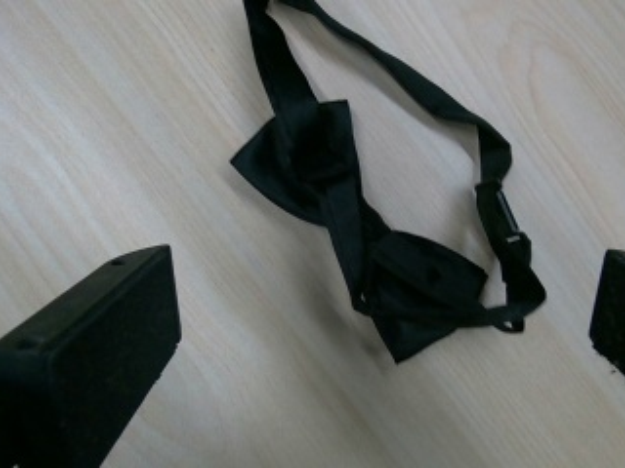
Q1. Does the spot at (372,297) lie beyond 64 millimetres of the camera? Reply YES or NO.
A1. YES

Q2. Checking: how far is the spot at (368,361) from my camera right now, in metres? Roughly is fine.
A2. 0.16

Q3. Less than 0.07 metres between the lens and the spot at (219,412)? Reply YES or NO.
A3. NO

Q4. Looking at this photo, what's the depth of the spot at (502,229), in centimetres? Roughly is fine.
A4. 16

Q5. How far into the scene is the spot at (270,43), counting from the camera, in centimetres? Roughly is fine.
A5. 16

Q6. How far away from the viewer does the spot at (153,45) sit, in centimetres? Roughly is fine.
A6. 16

